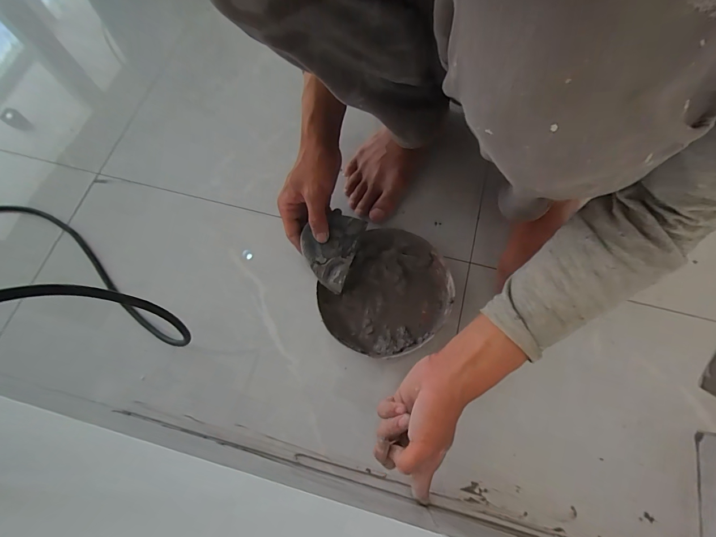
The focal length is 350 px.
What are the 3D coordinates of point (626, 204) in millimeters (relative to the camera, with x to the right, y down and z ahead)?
(217, -52, 285)

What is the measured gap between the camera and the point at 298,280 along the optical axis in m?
0.502

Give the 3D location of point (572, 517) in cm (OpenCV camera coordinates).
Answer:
(24.0, 27.9, 39.6)

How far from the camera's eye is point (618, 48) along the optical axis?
11.4cm

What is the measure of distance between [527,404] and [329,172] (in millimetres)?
378

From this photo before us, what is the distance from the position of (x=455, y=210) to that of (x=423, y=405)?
30.5 cm

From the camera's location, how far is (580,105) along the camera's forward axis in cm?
12.8

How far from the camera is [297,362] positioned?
0.461m

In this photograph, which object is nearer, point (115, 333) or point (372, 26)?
point (372, 26)

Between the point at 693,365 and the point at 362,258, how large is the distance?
0.444 meters

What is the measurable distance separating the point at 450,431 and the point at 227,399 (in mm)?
278

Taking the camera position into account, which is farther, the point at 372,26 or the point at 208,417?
the point at 208,417

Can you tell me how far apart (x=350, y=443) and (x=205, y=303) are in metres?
0.273

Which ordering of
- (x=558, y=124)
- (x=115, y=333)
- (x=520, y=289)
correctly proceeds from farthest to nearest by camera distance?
(x=115, y=333)
(x=520, y=289)
(x=558, y=124)

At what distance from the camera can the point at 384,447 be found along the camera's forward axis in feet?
1.140

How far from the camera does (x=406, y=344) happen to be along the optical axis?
0.452 m

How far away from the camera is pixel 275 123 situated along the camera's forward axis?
0.589m

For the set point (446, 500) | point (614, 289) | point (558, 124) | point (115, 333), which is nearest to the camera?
point (558, 124)

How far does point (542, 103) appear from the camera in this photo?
133mm

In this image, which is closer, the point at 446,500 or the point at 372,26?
the point at 372,26

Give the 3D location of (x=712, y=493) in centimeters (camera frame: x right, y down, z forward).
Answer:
(39.0, 24.7, 38.8)

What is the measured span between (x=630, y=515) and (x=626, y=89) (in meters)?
0.486

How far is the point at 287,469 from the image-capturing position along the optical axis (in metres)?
0.419
